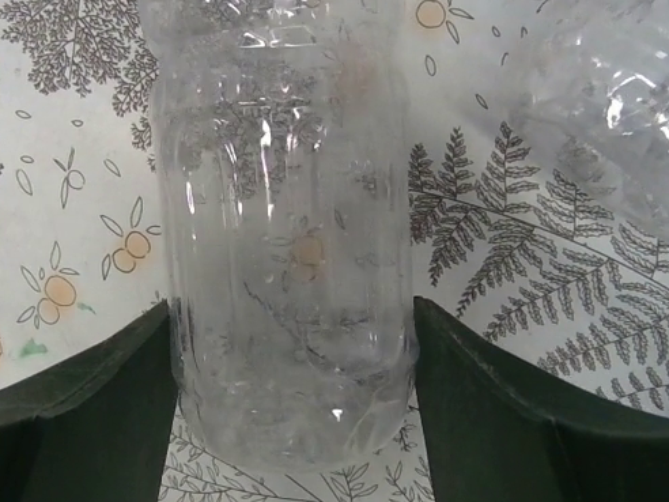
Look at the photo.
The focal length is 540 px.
Pixel column 169, row 470 has a depth from the camera of 0.20 metres.
In terms of distance to the camera, between pixel column 486, row 102 and pixel column 522, row 423 the larger belongs to pixel column 486, row 102.
distance from pixel column 301, row 12 to pixel column 237, row 93 is roughly 0.04 metres
The distance between the lens and pixel column 253, row 430 is 0.14 metres.
Looking through the camera, pixel column 301, row 12 is about 0.15 metres away.
